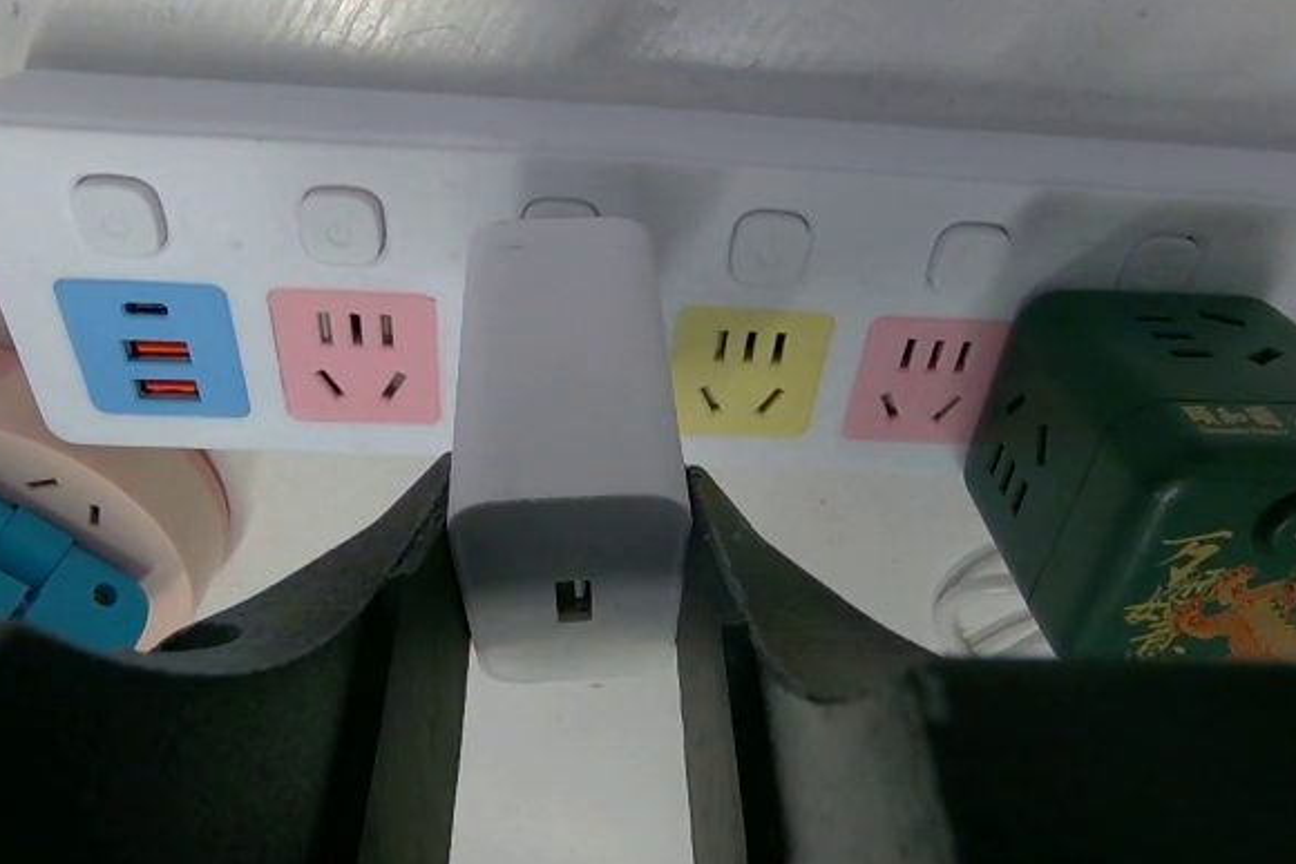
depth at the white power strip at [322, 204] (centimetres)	16
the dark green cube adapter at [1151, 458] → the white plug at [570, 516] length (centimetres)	10
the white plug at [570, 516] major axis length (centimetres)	7
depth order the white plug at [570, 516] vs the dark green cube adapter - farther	dark green cube adapter
